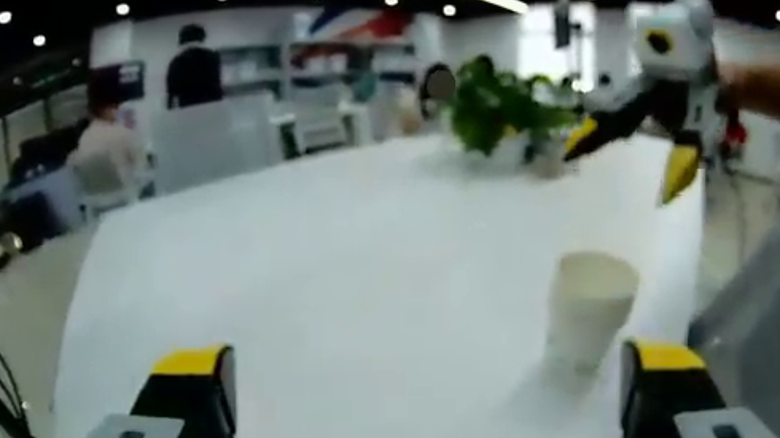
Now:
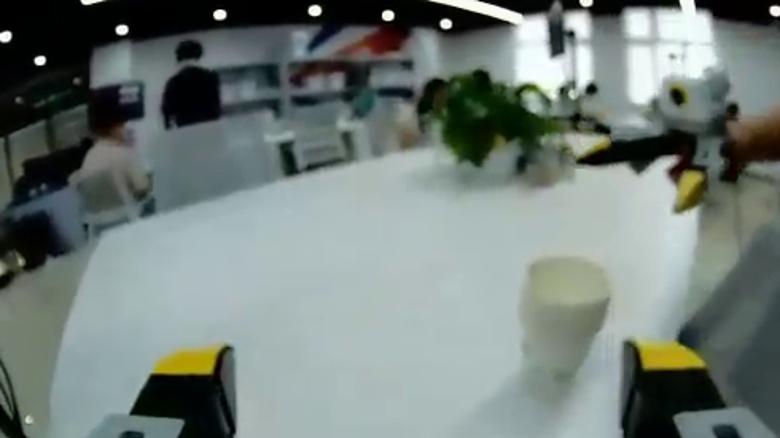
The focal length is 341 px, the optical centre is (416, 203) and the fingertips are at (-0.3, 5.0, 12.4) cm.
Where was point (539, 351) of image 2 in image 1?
[565, 342]
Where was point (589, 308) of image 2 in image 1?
[617, 302]
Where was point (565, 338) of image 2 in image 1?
[592, 330]
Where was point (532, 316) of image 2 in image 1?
[562, 308]
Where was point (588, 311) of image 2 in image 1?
[615, 305]
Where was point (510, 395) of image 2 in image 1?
[527, 388]
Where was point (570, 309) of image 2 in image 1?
[600, 303]
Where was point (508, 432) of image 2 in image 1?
[522, 427]
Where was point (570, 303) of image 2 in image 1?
[600, 297]
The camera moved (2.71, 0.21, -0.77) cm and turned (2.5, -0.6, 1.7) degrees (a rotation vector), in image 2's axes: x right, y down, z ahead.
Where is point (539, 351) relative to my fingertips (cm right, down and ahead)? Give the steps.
Match in image 1: (565, 342)
Lens distortion: too large to triangulate
Depth ≈ 23.1 cm
Right of the camera ≈ 9.5 cm
Down from the camera ≈ 11.3 cm
Offset = (right, down, depth) − fingertips = (9.5, 11.3, 23.1) − (-0.3, 5.0, 12.4) = (9.8, 6.3, 10.7) cm
Between the fingers? no
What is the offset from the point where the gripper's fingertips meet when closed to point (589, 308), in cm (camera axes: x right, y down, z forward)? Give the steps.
Match in image 1: (617, 302)
Lens distortion: too large to triangulate
Depth ≈ 20.5 cm
Right of the camera ≈ 12.0 cm
Down from the camera ≈ 7.2 cm
Offset = (right, down, depth) − fingertips = (12.0, 7.2, 20.5) − (-0.3, 5.0, 12.4) = (12.3, 2.2, 8.1) cm
Between the fingers? no
